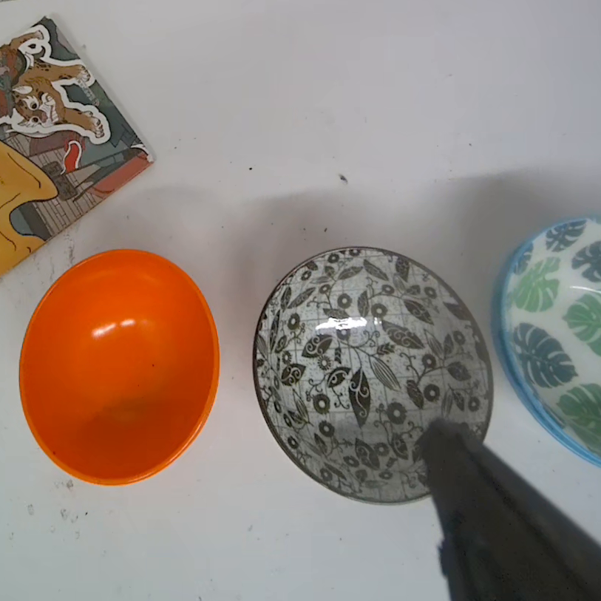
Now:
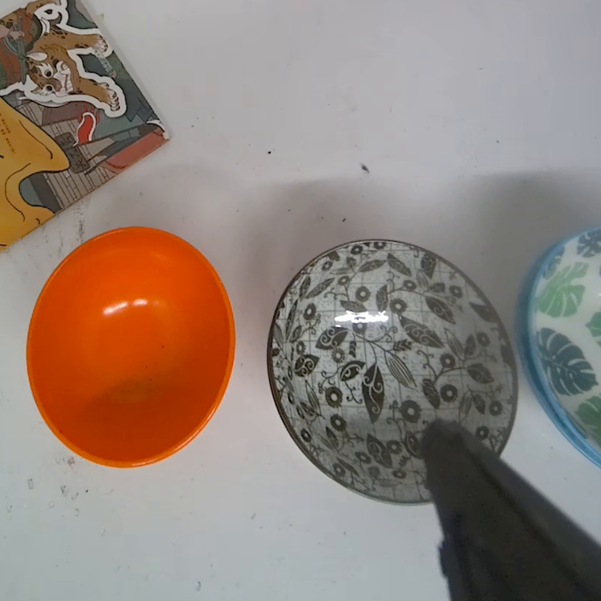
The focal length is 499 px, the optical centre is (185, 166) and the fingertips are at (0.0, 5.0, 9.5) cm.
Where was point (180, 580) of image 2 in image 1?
[180, 596]
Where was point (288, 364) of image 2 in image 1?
[274, 374]
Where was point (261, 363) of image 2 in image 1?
[248, 374]
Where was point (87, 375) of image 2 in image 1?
[79, 398]
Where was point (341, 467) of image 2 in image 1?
[329, 472]
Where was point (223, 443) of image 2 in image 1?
[214, 456]
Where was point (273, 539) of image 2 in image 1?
[269, 548]
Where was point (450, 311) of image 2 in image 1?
[428, 313]
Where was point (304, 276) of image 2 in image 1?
[285, 287]
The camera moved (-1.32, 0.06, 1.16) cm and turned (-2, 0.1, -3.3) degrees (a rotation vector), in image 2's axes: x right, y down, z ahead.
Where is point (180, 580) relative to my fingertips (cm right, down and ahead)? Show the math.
Same point in image 1: (180, 596)
Lens distortion: small, but non-square pixels can throw off triangulation
Depth by eye ~ 28.5 cm
Right of the camera ~ -0.3 cm
Down from the camera ~ 22.2 cm
Offset = (right, down, depth) - fingertips = (-0.3, 22.2, 28.5) - (0.0, 5.0, 9.5) = (-0.3, 17.2, 19.0) cm
Is that point where the fingertips would close? no
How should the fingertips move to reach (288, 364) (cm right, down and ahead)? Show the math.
Same point in image 1: (274, 374)
Lens distortion: small
Without the rotation = (274, 374) rotated by (2, -0.1, 3.3) degrees = (260, 358)
Disparity in x = 260 - 288 = -28 px
Pixels from centre = 260 - 185 = 75 px
Depth = (focal length * move right - pixels from centre * move ahead) / disparity = (499 * (-1.32) - 75 * 1.16) / (-28) = (-658.68 - 87) / (-28) = -745.68 / (-28) = 26.6 cm
Right of the camera ~ 5.5 cm
Down from the camera ~ 9.9 cm
Offset = (right, down, depth) - fingertips = (5.5, 9.9, 26.6) - (0.0, 5.0, 9.5) = (5.5, 4.9, 17.1) cm
Is that point where the fingertips would close? no
